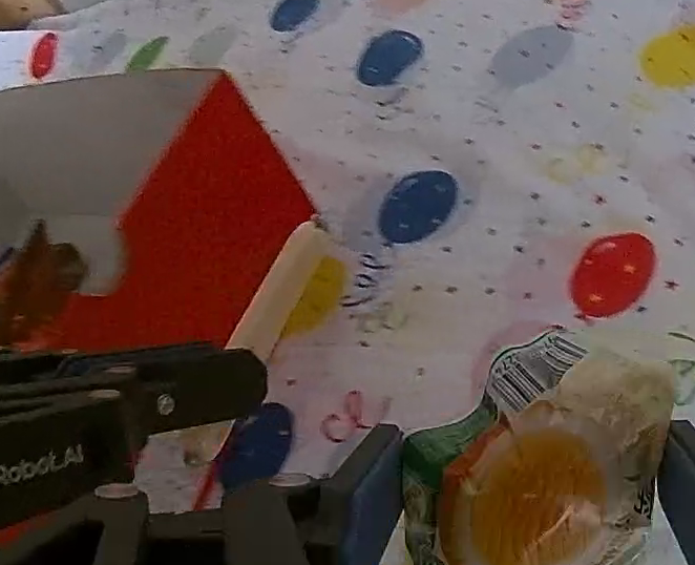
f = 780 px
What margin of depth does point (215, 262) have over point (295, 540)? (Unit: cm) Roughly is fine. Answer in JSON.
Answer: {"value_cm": 24}
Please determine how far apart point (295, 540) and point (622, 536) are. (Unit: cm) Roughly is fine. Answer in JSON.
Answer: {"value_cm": 6}
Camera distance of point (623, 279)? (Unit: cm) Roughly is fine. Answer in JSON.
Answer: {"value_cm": 30}
